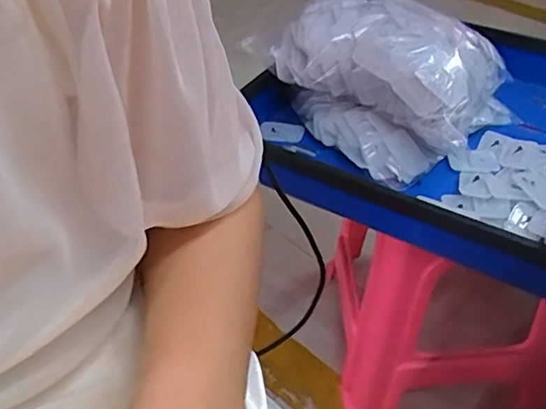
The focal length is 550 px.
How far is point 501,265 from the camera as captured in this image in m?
0.580

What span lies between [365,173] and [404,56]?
0.531ft

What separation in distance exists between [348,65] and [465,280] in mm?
716

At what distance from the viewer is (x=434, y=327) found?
127.1 cm

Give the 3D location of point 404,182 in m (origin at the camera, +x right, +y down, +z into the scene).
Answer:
(0.176, -0.029, 0.729)

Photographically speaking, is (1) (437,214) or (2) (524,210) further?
(2) (524,210)

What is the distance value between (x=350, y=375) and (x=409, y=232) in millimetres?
462

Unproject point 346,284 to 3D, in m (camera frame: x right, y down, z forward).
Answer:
(0.139, 0.152, 1.039)

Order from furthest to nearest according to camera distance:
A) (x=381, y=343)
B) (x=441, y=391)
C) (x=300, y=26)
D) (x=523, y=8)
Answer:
(x=523, y=8), (x=441, y=391), (x=381, y=343), (x=300, y=26)

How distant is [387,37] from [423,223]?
0.257 m

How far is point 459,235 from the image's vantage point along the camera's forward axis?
0.594 m

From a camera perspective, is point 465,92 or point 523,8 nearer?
point 465,92

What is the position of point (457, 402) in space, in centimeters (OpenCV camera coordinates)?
(34.8, 37.3, 102.2)

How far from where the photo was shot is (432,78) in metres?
0.692

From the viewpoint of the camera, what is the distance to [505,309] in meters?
1.162

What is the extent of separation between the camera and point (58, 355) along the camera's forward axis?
0.840ft

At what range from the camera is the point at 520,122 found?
32.81 inches

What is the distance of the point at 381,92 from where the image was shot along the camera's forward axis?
0.729m

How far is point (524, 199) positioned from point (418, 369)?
0.347 meters

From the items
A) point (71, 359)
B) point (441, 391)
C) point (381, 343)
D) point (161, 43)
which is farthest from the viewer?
point (441, 391)

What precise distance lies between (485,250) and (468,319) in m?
0.708

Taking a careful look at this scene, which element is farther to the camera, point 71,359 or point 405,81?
point 405,81

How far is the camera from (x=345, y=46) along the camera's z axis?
728 mm
